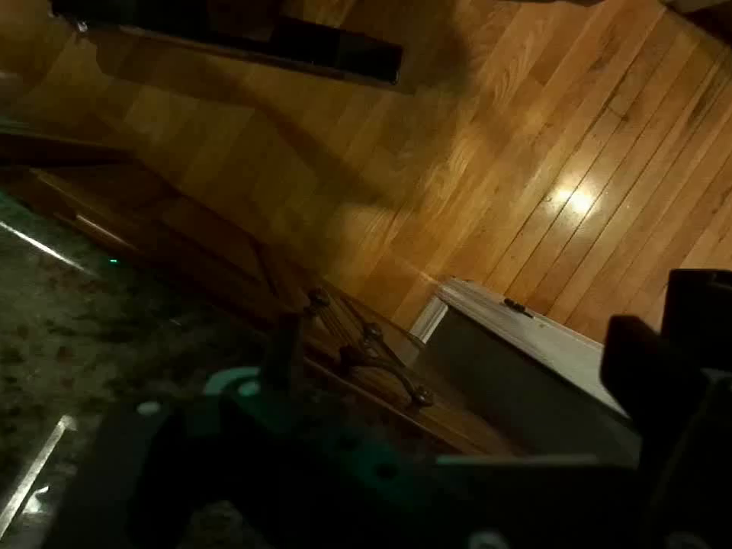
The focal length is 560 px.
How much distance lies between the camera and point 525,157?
1.305 meters

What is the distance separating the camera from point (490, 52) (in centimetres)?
123.7

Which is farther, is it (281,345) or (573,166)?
(573,166)

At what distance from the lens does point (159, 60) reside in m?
1.086

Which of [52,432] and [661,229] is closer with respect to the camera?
[52,432]

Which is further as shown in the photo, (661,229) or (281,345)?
(661,229)

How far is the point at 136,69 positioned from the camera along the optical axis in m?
1.081

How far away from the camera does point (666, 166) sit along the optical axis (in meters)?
1.398

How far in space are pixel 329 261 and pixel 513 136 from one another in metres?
0.507

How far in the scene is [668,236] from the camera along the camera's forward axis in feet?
4.727

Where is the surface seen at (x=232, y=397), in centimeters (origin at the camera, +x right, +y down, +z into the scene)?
(-2.7, 2.5, 11.2)

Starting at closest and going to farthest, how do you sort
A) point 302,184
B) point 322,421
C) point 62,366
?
1. point 322,421
2. point 62,366
3. point 302,184

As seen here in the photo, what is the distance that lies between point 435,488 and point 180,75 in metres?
1.170

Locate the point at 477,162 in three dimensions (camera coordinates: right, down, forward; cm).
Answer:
(25.2, -25.5, 127.9)

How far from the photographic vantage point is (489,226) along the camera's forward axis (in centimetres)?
131.8

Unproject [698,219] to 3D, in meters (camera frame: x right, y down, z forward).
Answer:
(0.837, -0.140, 1.449)

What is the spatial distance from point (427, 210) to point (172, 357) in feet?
3.319

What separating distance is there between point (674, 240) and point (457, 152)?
2.072ft

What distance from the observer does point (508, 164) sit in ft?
4.260

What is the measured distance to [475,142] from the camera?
49.93 inches

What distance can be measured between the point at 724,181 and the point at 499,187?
61.0 centimetres

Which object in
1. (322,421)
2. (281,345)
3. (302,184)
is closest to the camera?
(322,421)

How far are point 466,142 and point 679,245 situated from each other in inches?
25.28
